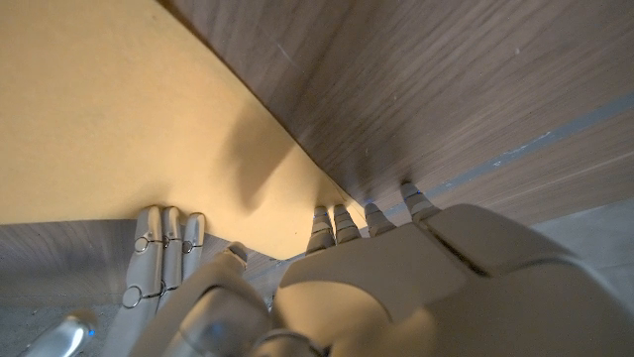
What depth would a depth sensor at the camera report for the surface at x=443, y=60?
1. 98 mm
2. 203 mm
=> 1
The surface at x=566, y=173 and the surface at x=528, y=98: which is further from the camera?
1. the surface at x=528, y=98
2. the surface at x=566, y=173
=> 2
At what distance from the camera does the surface at x=49, y=28 appear?
1. 71 mm
2. 11 mm
3. 20 mm
4. 38 mm
=> 1
Less than 70 mm from the camera: is that where the surface at x=327, y=214 is?
1. No
2. Yes
=> 1
